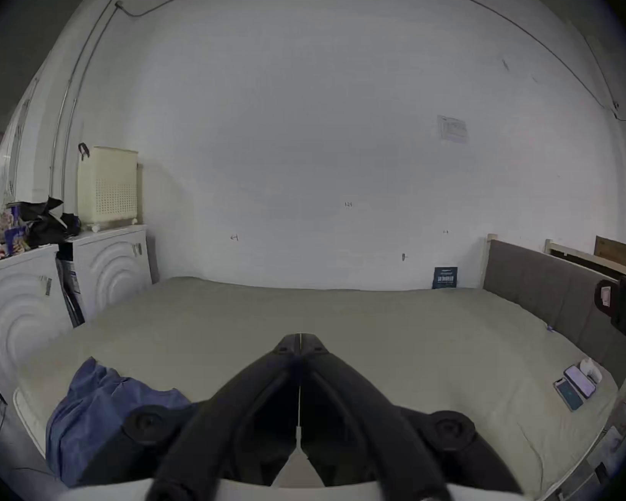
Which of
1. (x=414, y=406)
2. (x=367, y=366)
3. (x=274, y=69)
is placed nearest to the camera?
(x=414, y=406)

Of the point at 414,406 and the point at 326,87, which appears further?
the point at 326,87

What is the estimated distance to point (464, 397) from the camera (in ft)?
1.293

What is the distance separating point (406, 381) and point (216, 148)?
140.8 centimetres

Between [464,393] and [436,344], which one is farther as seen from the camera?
[436,344]

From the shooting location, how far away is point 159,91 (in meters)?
1.018

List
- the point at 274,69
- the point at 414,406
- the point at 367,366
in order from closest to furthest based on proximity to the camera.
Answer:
the point at 414,406 → the point at 367,366 → the point at 274,69

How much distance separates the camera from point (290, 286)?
1.236 metres

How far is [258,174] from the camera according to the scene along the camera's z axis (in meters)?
1.129

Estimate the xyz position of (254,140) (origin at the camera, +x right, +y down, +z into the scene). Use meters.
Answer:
(-0.323, -0.620, 1.091)

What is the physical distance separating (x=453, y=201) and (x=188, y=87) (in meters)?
1.856

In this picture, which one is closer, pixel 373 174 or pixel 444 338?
pixel 444 338

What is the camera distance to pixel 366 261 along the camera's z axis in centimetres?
119.1

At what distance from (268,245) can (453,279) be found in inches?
45.78

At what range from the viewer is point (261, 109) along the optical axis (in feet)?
3.448

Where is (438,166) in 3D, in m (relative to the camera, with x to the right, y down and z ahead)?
(0.739, -0.483, 1.075)

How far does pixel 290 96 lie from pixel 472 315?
1.470m

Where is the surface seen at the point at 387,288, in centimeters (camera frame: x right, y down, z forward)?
(44.0, 22.3, 121.8)

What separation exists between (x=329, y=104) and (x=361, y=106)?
0.604ft

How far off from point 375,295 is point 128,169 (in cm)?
167.3

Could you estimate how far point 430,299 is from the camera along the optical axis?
1031mm

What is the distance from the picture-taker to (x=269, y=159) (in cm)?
111.2

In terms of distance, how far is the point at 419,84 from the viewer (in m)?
0.971
